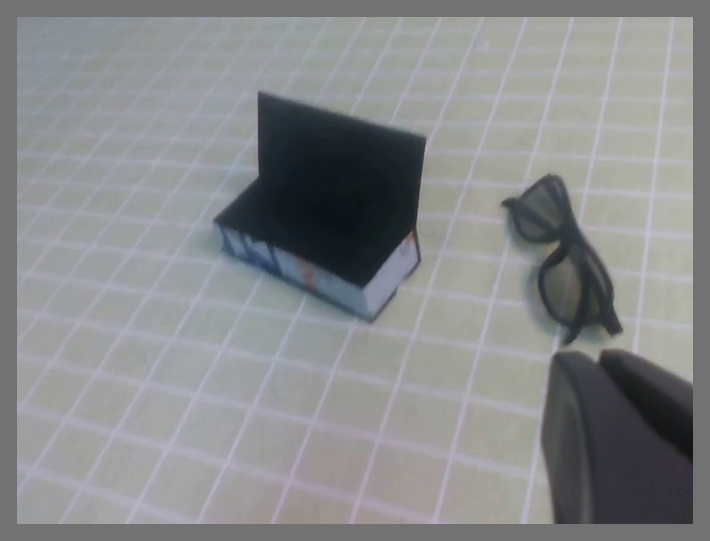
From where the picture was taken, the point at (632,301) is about 43 cm away.
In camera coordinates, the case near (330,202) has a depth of 51 cm.
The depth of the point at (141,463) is 44 cm.
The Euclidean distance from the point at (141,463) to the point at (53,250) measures 28 cm.
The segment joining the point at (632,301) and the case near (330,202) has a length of 23 cm.
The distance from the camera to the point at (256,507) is 40 cm.
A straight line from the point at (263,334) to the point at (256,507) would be 14 cm long.
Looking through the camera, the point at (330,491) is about 39 cm away.
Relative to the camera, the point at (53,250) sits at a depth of 63 cm.
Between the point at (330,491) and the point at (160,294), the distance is 25 cm.
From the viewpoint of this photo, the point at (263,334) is 49 cm away.
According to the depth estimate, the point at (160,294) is 55 cm from the camera.
